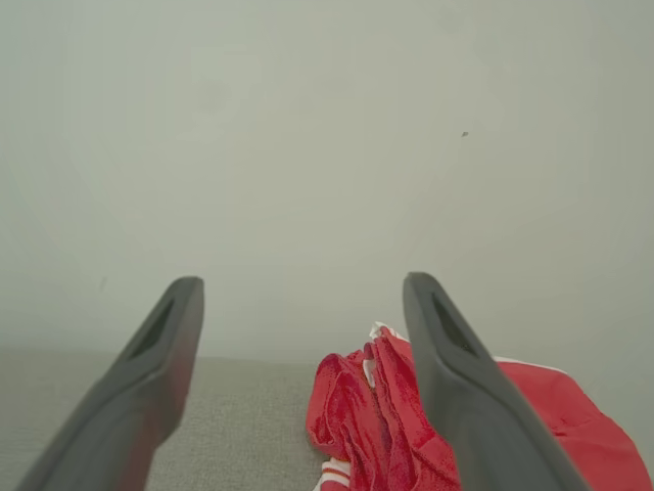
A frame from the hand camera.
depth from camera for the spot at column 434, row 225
22.3 inches.

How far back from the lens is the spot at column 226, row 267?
22.6 inches.

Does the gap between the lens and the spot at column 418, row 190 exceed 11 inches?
Yes.

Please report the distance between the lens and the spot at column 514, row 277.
23.2 inches.

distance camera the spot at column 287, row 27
19.9 inches.

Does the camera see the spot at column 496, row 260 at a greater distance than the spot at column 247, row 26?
Yes.

